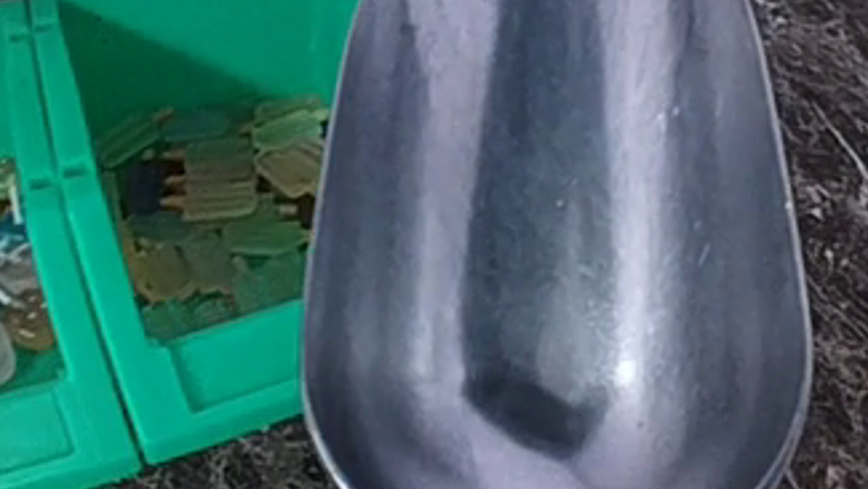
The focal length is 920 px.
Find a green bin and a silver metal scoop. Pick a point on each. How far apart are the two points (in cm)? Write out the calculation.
Green bin: at (247, 22), depth ≈ 34.2 cm
Silver metal scoop: at (556, 308), depth ≈ 11.4 cm
Gap across the image ≈ 14.0 cm
Depth gap = 34.2 - 11.4 = 22.8 cm
Distance = √(gap across the image² + depth gap²) = √(14.0² + 22.8²) = 26.8 cm
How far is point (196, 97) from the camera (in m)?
0.347
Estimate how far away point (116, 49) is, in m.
0.316
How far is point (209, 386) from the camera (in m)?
0.216
